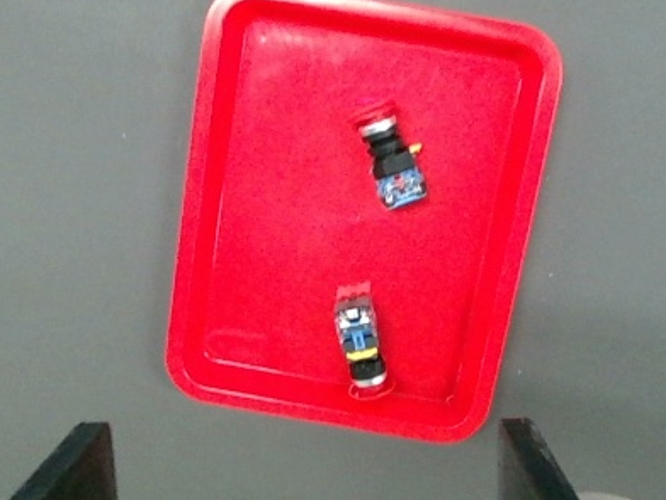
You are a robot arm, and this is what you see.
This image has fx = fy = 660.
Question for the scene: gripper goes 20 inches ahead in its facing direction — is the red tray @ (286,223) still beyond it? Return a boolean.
False

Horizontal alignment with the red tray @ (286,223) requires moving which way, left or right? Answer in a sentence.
In the photo, the red tray @ (286,223) is found to the left of the gripper.

